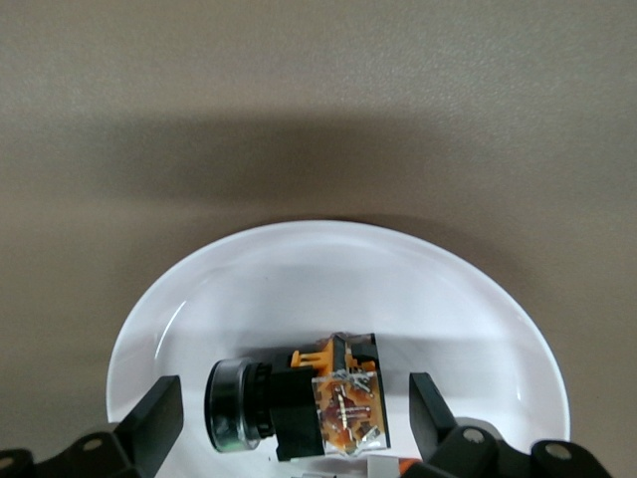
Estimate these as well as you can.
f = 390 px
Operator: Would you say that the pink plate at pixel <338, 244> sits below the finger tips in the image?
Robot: No.
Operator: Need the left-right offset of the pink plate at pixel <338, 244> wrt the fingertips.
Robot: 1.7 cm right.
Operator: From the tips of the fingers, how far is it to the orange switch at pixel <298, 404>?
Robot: 2.9 cm.
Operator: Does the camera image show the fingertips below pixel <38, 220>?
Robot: Yes.
